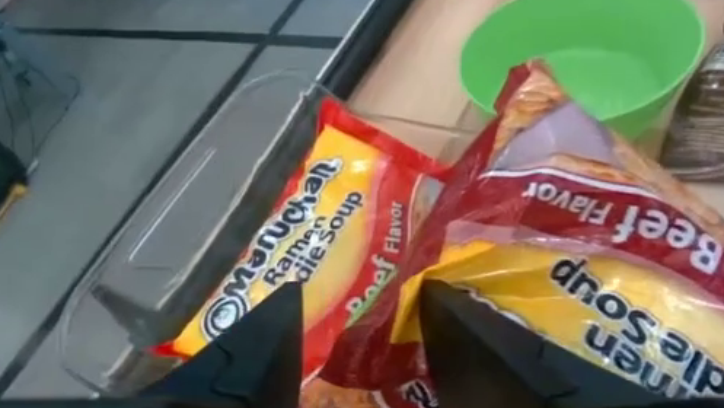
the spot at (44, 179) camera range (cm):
224.4
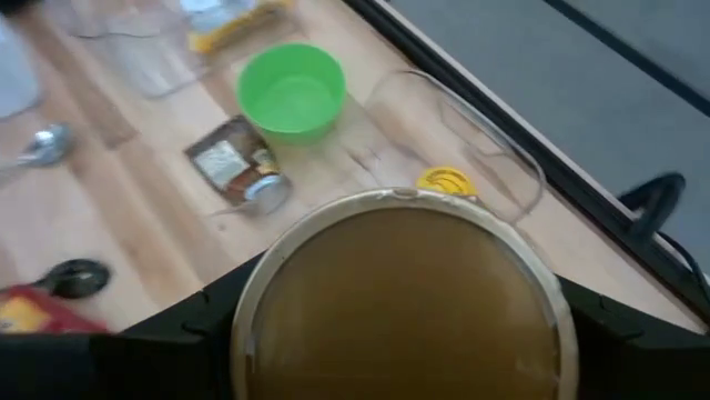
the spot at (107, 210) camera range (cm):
38.5
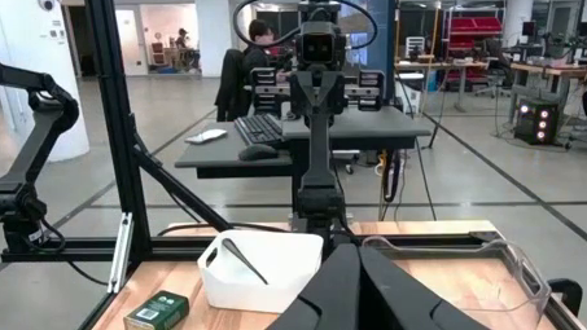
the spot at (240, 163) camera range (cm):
126.0
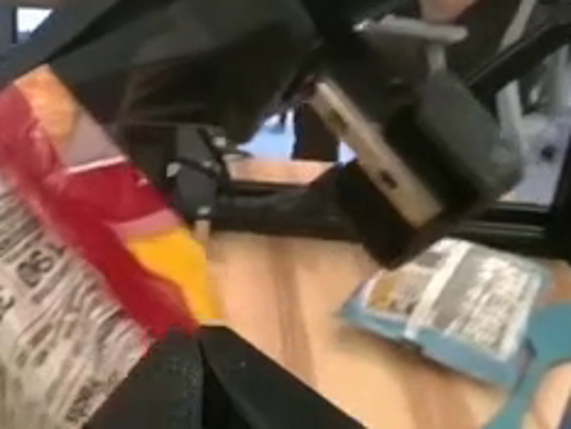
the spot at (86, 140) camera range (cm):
17.2
